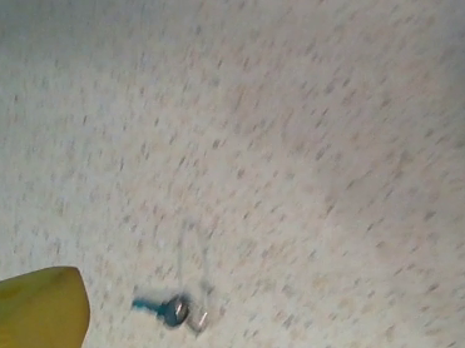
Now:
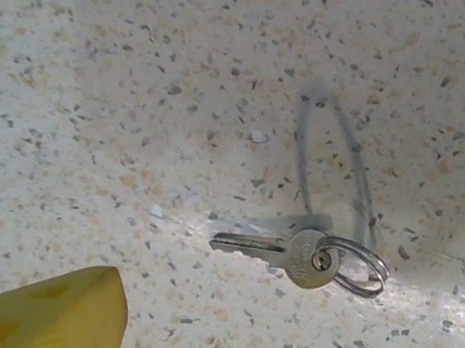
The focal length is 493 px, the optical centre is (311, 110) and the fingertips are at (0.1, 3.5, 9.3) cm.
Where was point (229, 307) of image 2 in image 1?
[136, 344]
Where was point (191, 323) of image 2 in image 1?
out of view
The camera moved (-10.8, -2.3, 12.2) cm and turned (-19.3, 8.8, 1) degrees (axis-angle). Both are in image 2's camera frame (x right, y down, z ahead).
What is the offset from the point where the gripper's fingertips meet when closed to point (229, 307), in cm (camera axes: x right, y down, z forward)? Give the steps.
Match in image 1: (136, 344)
Lens distortion: small
Without the rotation = (136, 344) rotated by (19.3, -8.8, -1) degrees = (70, 174)
Disparity in x = 70 - 229 = -159 px
Pixels from centre = 70 - 311 = -241 px
Depth = (focal length × move right - pixels from centre × move ahead) / disparity = (493 × (-10.8) - (-241) × 12.2) / (-159) = (-5324.4 - (-2940.2)) / (-159) = -2384.2 / (-159) = 15.0 cm
Right of the camera = (x - centre x) × depth / focal length = (229 - 311) × 15.0 / 493 = -2.5 cm
Down from the camera = (y - centre y) × depth / focal length = (307 - 110) × 15.0 / 493 = 6.0 cm
From the fingertips = (right, down, depth) - fingertips = (-2.5, 6.0, 15.0) - (0.1, 3.5, 9.3) = (-2.6, 2.5, 5.7) cm
Would the fingertips close on that exact spot? no
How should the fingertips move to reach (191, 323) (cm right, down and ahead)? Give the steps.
Match in image 1: out of view, so can't triangulate
Depth ≈ 15.1 cm
Right of the camera = (x - centre x) × depth / focal length = (191 - 311) × 15.1 / 493 = -3.7 cm
Down from the camera = (y - centre y) × depth / focal length = (323 - 110) × 15.1 / 493 = 6.5 cm
From the fingertips = (right, down, depth) - fingertips = (-3.7, 6.5, 15.1) - (0.1, 3.5, 9.3) = (-3.8, 3.0, 5.8) cm
Would the fingertips close on that exact spot? no
